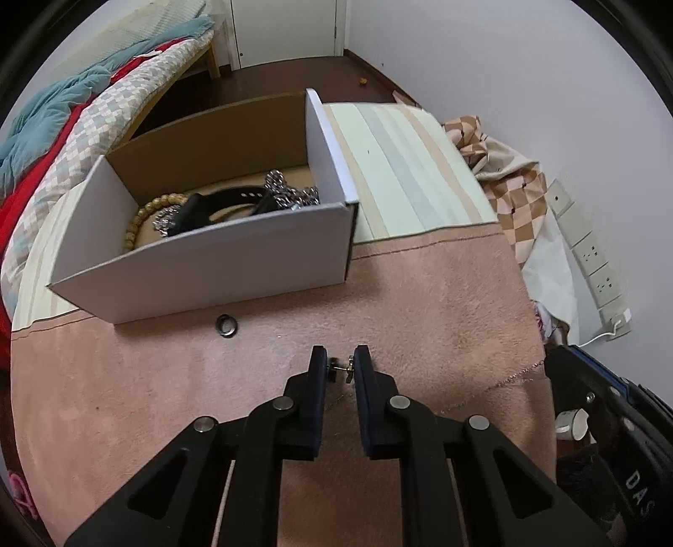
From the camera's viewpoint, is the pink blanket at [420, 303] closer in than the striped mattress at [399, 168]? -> Yes.
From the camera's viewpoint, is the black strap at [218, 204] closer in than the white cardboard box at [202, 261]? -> No.
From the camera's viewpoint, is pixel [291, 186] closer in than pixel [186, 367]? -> No.
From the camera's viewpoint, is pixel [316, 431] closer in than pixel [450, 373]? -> Yes.
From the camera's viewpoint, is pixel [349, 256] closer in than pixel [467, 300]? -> Yes.
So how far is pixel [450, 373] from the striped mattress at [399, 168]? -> About 17.0 centimetres, straight-line.
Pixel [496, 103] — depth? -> Roughly 56.1 centimetres from the viewpoint.
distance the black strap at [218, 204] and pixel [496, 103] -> approx 89.4 centimetres
